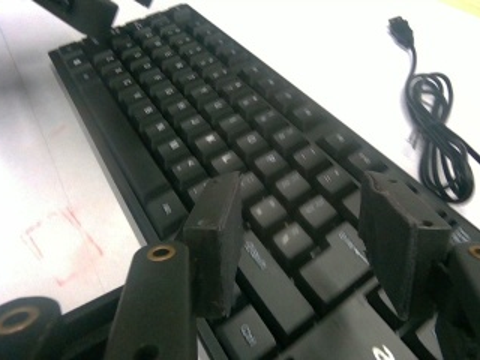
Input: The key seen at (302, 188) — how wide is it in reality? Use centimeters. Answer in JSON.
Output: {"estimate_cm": 1.5}
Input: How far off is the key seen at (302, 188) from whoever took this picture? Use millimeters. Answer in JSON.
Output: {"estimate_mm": 163}
